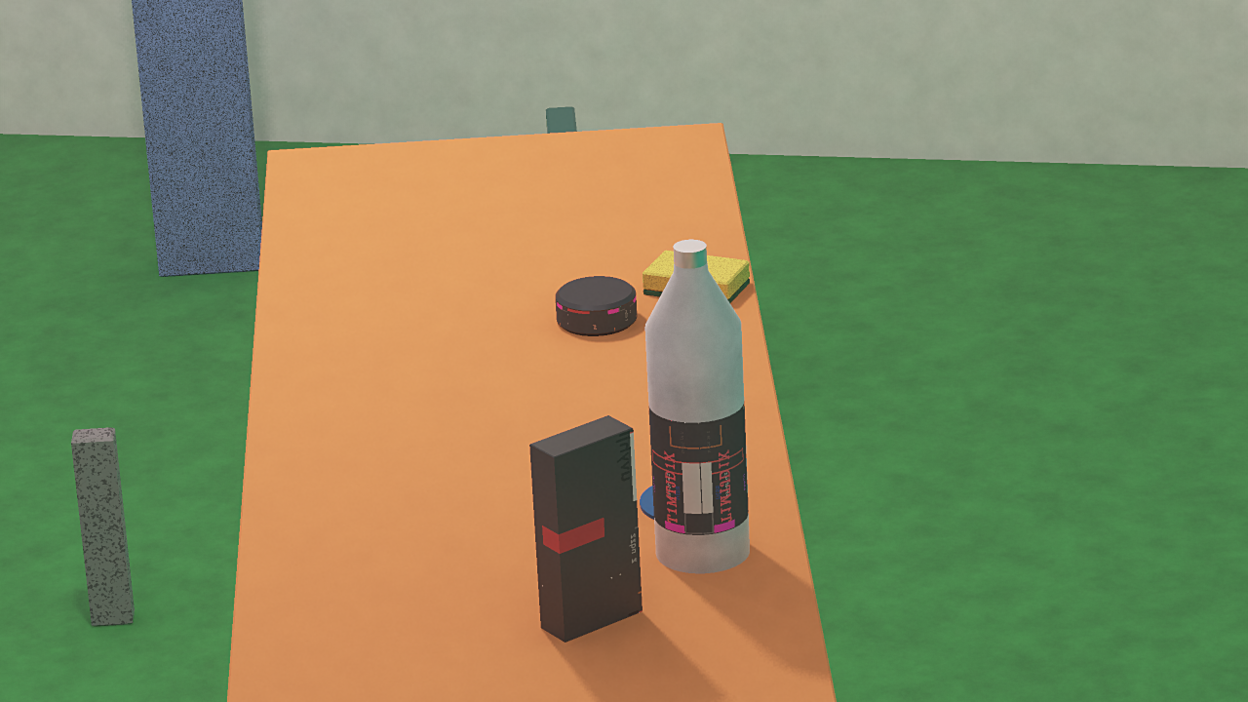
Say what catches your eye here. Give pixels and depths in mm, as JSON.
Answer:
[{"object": "can", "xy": [596, 305], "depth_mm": 4347}, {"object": "bottle", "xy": [697, 420], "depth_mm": 3802}]

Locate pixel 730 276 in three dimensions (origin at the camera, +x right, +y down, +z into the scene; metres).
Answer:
(0.113, -0.079, 4.420)

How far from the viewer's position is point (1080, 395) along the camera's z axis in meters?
6.346

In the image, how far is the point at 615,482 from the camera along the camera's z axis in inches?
147.00

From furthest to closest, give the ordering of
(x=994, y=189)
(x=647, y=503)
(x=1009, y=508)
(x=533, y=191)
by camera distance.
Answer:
1. (x=994, y=189)
2. (x=1009, y=508)
3. (x=533, y=191)
4. (x=647, y=503)

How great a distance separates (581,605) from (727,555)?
17.9 centimetres

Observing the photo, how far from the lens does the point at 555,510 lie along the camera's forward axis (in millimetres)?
3704

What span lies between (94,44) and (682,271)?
12.560 ft

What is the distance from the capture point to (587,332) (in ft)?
14.292

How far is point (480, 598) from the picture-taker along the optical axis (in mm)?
3843

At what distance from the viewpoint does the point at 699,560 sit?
12.669ft

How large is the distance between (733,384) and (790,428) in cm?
248.8

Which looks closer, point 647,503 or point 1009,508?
point 647,503

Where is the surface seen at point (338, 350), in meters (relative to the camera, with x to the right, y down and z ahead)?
(-0.297, -0.001, 4.359)

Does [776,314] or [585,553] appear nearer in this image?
[585,553]

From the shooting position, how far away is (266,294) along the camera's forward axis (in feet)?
14.760

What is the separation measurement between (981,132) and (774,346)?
2.720 feet

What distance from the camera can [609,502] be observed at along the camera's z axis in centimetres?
373.7
